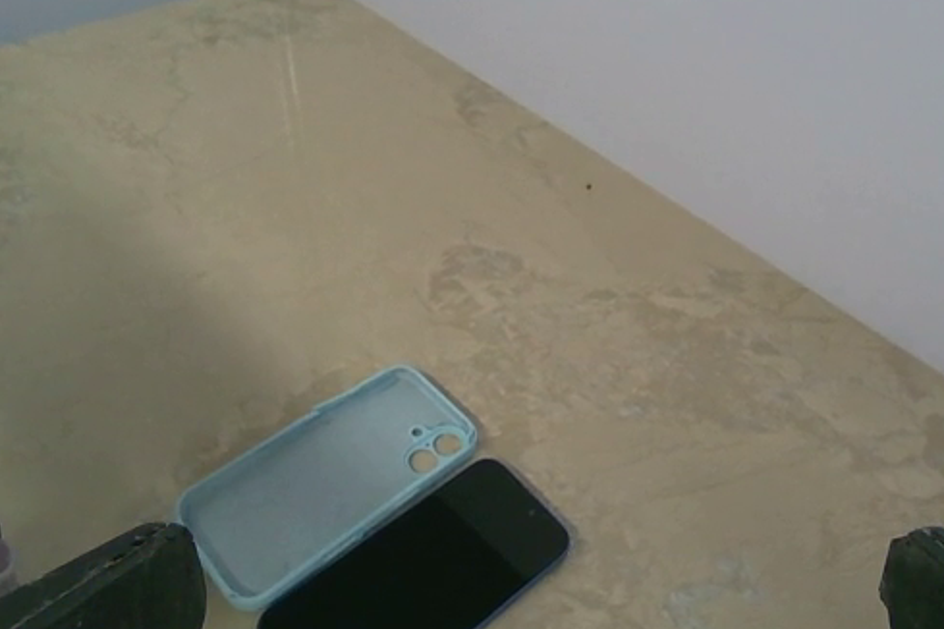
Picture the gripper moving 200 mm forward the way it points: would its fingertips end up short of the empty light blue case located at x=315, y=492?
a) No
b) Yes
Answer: b
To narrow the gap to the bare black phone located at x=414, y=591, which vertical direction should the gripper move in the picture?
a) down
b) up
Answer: a
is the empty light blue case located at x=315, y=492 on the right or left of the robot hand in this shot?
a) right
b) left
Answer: b
